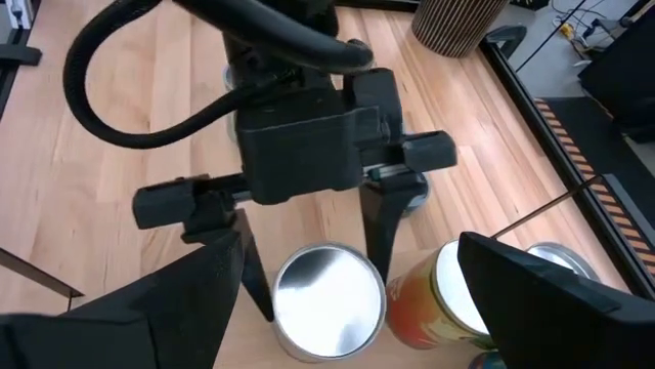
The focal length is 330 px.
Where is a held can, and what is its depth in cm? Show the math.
Location: (328, 297)
Edge pixels: (273, 309), (384, 293)
Size in the image = √((384 − 273)² + (309 − 293)²) = 112 px
Real size ≈ 7.0 cm
Depth = focal length × real size ÷ size in the image = 330 × 7.0 ÷ 112 = 20.6 cm
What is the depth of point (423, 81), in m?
0.555
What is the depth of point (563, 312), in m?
0.067
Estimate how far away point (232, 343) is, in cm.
26.0
